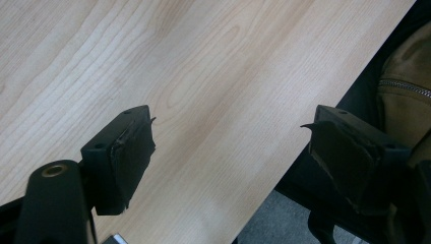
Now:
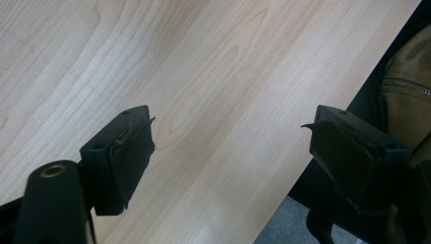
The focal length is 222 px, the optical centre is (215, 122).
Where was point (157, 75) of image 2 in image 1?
[157, 50]
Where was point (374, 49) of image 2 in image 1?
[376, 35]
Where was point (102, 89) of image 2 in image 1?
[101, 62]
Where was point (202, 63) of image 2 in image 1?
[203, 40]
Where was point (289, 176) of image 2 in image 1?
[285, 158]
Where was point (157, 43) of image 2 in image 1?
[158, 18]
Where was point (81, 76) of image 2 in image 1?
[82, 47]
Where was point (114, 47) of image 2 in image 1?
[115, 20]
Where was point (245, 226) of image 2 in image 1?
[239, 206]
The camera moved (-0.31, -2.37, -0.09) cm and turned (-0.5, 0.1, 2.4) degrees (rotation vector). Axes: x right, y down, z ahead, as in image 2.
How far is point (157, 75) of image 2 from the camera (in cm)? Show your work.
In image 1: (157, 50)
Lens distortion: small
With the camera's turn undone = (157, 50) rotated by (0.5, -0.1, -2.4) degrees = (153, 50)
Disparity in y = 50 − 75 = -25 px
Pixels from centre = 50 − 122 = -72 px
Depth = (focal length × move down − pixels from centre × move ahead) / disparity = (222 × (-2.37) − (-72) × (-0.09)) / (-25) = (-526.14 − 6.48) / (-25) = -532.62 / (-25) = 21.3 cm
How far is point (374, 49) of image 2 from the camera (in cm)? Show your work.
In image 1: (376, 35)
Lens distortion: small
With the camera's turn undone = (376, 35) rotated by (0.5, -0.1, -2.4) degrees = (372, 26)
Disparity in y = 26 − 49 = -23 px
Pixels from centre = 26 − 122 = -96 px
Depth = (focal length × move down − pixels from centre × move ahead) / disparity = (222 × (-2.37) − (-96) × (-0.09)) / (-23) = (-526.14 − 8.64) / (-23) = -534.78 / (-23) = 23.3 cm
